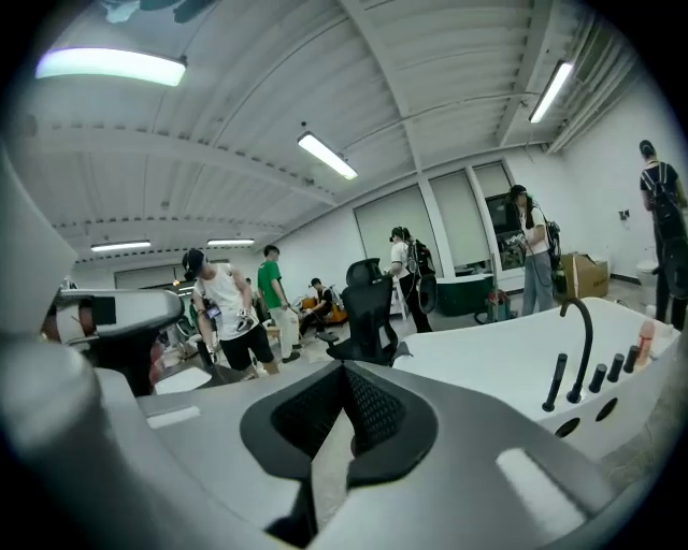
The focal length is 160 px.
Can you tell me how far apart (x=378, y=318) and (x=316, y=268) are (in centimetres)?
315.6

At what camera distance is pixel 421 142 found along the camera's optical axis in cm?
197.2

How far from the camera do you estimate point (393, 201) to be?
3.089m

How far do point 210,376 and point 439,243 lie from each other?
3.440 metres

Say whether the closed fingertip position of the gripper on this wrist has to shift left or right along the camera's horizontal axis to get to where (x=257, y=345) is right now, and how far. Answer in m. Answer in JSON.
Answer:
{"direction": "left", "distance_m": 0.801}

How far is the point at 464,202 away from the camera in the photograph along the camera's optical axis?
2.459m

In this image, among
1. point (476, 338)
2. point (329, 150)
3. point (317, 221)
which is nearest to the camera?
point (476, 338)

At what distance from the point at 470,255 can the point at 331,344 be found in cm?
294.6

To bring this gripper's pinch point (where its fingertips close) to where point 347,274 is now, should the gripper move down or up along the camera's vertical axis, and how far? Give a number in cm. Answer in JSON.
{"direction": "up", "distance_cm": 7.3}

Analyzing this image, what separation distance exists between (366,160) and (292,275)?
3434 millimetres

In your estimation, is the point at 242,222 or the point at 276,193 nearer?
the point at 276,193

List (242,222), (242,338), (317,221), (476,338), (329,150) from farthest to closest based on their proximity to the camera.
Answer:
(317,221), (242,222), (329,150), (242,338), (476,338)

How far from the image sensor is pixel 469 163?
2.215 metres

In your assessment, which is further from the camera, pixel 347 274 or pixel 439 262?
pixel 439 262

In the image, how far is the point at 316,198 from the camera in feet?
9.252

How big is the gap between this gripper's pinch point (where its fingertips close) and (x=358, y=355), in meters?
1.080

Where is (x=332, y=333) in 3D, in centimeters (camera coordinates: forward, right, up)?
(298.0, -22.5, -106.5)

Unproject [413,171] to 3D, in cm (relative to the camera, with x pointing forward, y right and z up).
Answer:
(254.6, 126.4, 195.7)

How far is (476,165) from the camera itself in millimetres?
2190

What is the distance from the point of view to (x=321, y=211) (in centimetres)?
358.9

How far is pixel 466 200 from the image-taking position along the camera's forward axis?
96.06 inches

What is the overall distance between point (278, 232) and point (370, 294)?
12.578 feet

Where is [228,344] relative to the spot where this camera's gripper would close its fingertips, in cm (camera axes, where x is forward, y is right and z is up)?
(108.0, -101.0, -53.3)

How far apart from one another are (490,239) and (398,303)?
208.6 cm

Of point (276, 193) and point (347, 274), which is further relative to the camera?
point (276, 193)

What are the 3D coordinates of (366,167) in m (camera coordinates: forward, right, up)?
(2.500, 0.374, 1.929)

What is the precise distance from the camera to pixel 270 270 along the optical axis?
2153 millimetres
